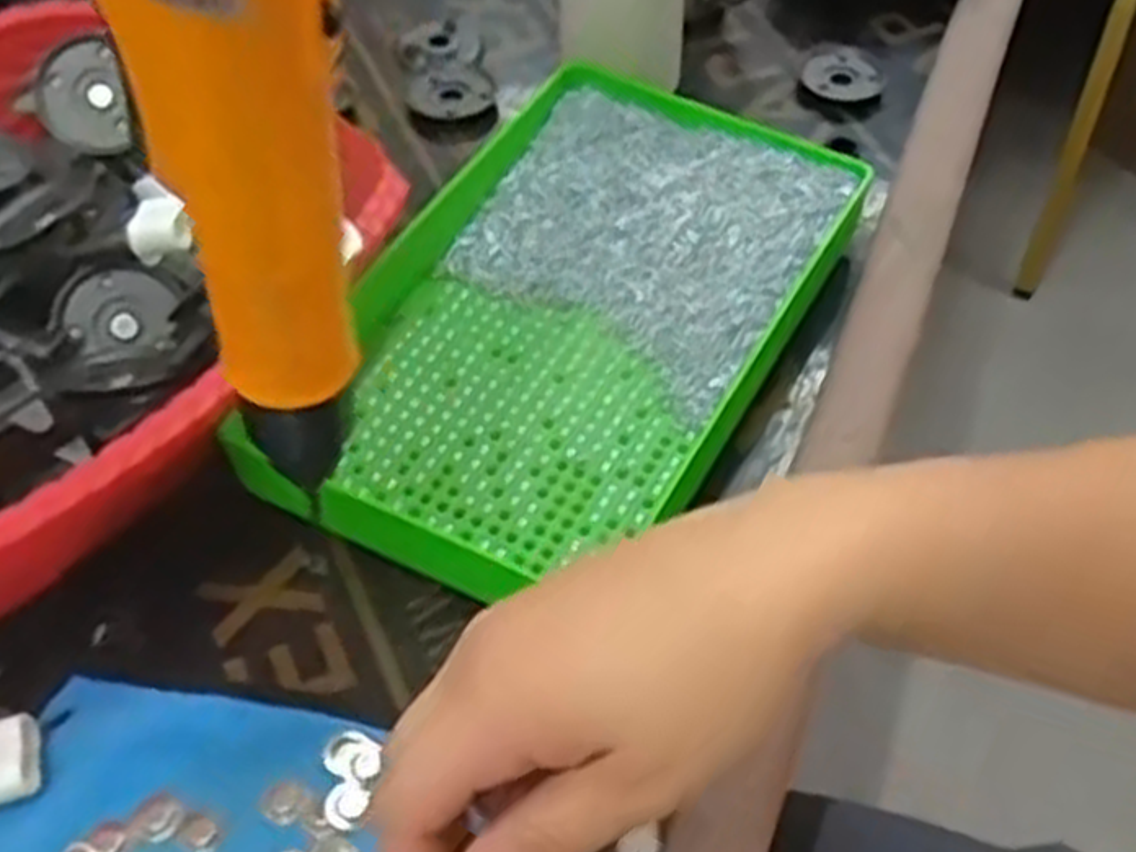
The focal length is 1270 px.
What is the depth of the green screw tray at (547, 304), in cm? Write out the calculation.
Edge pixels: (768, 127), (374, 555)
True size ≈ 22.2 cm
Size in the image = √((768 − 374)² + (555 − 127)²) = 582 px
Distance = focal length × true size ÷ size in the image = 1270 × 22.2 ÷ 582 = 48.4 cm
